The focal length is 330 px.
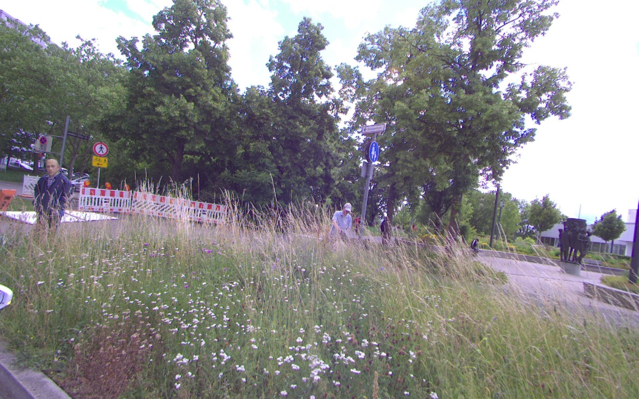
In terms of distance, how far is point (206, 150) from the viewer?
16982 millimetres

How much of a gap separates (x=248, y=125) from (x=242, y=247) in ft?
41.2

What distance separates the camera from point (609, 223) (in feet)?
103

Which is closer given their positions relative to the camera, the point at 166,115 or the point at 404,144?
the point at 404,144

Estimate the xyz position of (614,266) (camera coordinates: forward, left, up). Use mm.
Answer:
(25618, -22893, -4356)

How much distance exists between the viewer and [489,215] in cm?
7476

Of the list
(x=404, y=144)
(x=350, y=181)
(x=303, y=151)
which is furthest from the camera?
(x=350, y=181)

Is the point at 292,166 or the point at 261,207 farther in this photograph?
the point at 292,166

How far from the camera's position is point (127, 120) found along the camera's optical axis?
16.9 meters

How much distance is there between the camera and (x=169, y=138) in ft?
52.7

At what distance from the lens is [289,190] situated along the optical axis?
17885mm

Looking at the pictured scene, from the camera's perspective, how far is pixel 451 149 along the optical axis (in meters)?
11.3

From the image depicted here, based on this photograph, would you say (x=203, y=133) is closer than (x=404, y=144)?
No

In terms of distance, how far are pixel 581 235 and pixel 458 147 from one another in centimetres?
1452

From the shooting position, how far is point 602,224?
31.6 metres

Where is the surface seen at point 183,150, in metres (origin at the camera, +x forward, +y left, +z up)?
(18.62, 7.80, 3.14)

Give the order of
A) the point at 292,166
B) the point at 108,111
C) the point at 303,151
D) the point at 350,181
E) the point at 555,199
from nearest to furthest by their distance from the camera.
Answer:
the point at 108,111 < the point at 292,166 < the point at 303,151 < the point at 555,199 < the point at 350,181

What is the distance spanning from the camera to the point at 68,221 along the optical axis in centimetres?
402

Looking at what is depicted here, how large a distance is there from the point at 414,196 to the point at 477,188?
12.7 feet

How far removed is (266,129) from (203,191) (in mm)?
5139

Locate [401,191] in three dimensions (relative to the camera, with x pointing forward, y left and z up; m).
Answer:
(16.42, -4.05, 0.84)

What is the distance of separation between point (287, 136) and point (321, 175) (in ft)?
10.9

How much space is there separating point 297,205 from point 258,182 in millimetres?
2836
